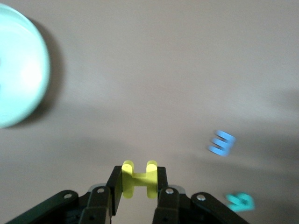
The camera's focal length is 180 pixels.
Question: how wide would u say the blue letter located at (222, 143) is
Answer: 33 millimeters.

Question: Can you tell me whether the mint plate located at (19, 65) or the yellow letter located at (139, 177) is closer to the camera?
Answer: The yellow letter.

Question: gripper aperture needed for the teal letter located at (240, 201)?
Answer: 37 millimeters.

Question: Depth to the teal letter located at (240, 201), please.
Answer: 282 millimeters.

